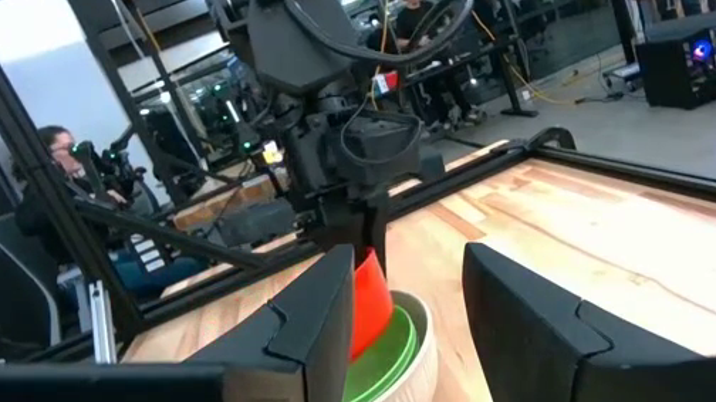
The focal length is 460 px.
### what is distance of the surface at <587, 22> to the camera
13.7 ft

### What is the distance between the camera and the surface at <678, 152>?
7.7 ft

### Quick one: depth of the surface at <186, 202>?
6.1 ft

